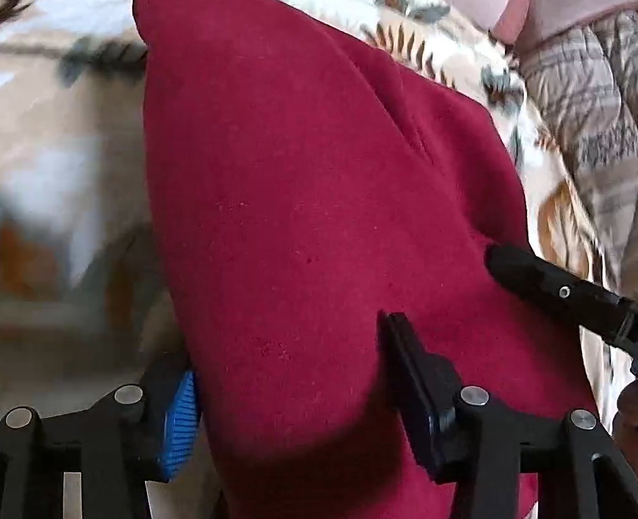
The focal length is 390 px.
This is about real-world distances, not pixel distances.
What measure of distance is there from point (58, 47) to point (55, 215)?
0.382ft

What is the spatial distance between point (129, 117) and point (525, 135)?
50.2 cm

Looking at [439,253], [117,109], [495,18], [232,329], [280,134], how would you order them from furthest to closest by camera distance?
[495,18] > [117,109] > [439,253] > [280,134] > [232,329]

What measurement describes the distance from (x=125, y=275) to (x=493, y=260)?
16.4cm

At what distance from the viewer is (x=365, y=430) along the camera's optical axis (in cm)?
9.7

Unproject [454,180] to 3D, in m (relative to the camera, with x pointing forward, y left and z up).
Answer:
(0.172, -0.064, 0.036)

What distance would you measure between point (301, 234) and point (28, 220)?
5.42 inches

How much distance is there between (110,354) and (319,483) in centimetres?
10.5

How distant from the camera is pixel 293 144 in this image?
0.12m

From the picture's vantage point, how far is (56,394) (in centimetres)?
12.4

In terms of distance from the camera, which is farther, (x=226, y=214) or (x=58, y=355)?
(x=58, y=355)

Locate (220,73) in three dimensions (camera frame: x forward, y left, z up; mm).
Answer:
(115, 33, 61)

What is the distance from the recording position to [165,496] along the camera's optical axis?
0.13 m

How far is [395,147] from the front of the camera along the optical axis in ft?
0.49

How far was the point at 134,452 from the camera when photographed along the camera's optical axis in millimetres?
64

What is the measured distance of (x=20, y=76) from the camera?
159 millimetres

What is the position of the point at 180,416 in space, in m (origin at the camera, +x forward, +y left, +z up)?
(0.081, 0.031, -0.037)

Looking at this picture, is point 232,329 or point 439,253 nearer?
point 232,329

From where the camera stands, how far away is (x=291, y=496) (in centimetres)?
8.7

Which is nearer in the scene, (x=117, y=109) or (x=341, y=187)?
(x=341, y=187)

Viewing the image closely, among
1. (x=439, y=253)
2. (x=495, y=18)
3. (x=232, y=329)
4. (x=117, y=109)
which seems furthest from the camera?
(x=495, y=18)

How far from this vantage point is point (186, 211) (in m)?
0.10

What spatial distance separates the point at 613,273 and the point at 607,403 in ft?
0.82
